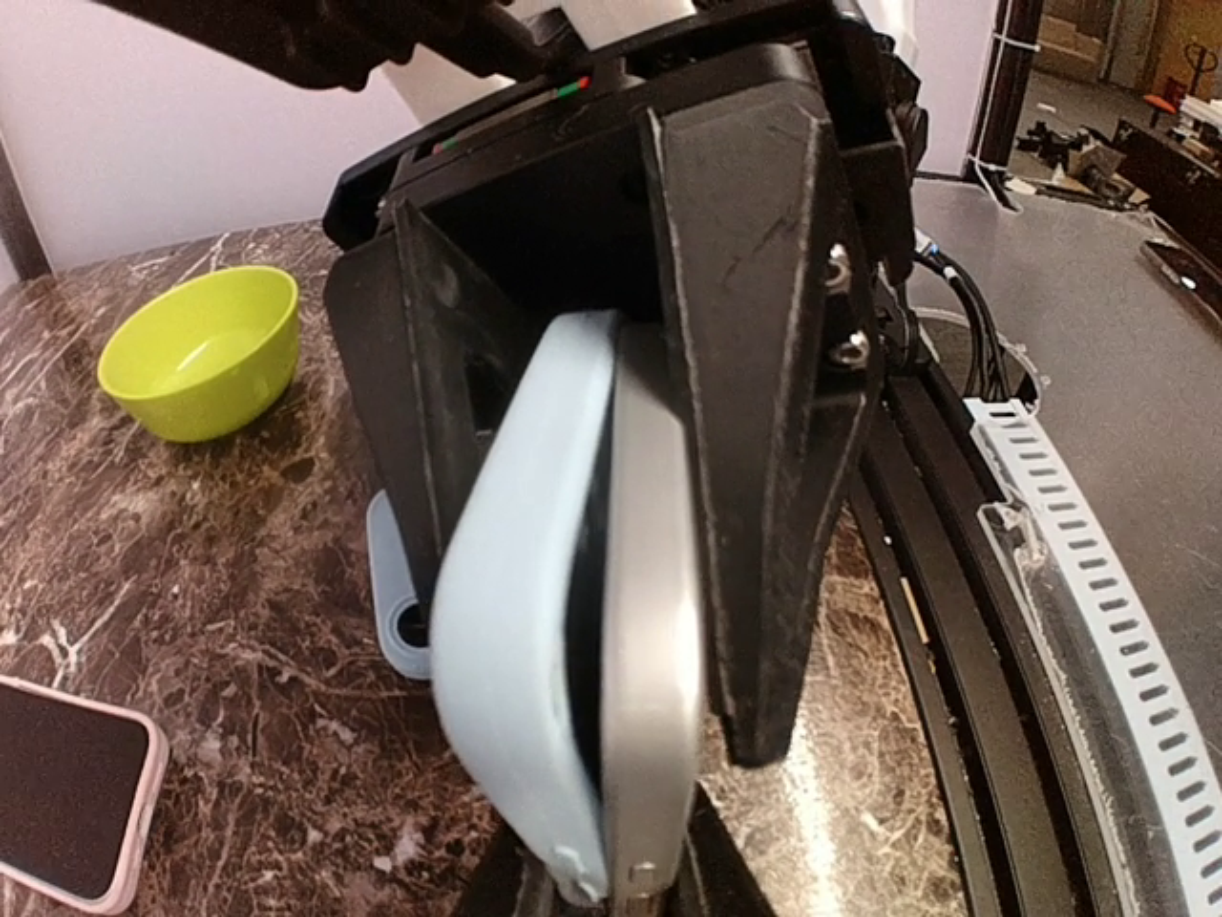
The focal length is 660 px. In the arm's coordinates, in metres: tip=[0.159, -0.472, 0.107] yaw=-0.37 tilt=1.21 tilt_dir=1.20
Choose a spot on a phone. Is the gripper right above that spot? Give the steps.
Phone: at (83, 763)
Going straight down, the gripper lands at: (611, 808)
Error right in the image ≈ -0.185 m
Error up in the image ≈ 0.015 m
Image right, in the arm's axes = (cos(yaw), sin(yaw)) = (cos(-0.37), sin(-0.37)) = (0.932, -0.362)
Image up, in the arm's axes = (-sin(yaw), cos(yaw)) = (0.362, 0.932)
Move = error right × image right + error up × image up = -0.185 × (0.932, -0.362) + 0.015 × (0.362, 0.932) = (-0.167, 0.081) m
Target = tip + move = (0.159, -0.472) + (-0.167, 0.081) = (-0.008, -0.391) m
Distance to move = √((-0.167)² + 0.081²) = 0.186 m
Lined up (within 0.02 m)? 0.186 ≥ 0.02, so no
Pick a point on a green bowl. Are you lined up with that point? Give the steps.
Green bowl: at (163, 358)
Going straight down, the gripper lands at: (611, 808)
Error right in the image ≈ -0.241 m
Error up in the image ≈ 0.227 m
Image right, in the arm's axes = (cos(yaw), sin(yaw)) = (cos(-0.37), sin(-0.37)) = (0.932, -0.362)
Image up, in the arm's axes = (-sin(yaw), cos(yaw)) = (0.362, 0.932)
Move = error right × image right + error up × image up = -0.241 × (0.932, -0.362) + 0.227 × (0.362, 0.932) = (-0.142, 0.299) m
Target = tip + move = (0.159, -0.472) + (-0.142, 0.299) = (0.017, -0.173) m
Distance to move = √((-0.142)² + 0.299²) = 0.331 m
Lined up (within 0.02 m)? 0.331 ≥ 0.02, so no
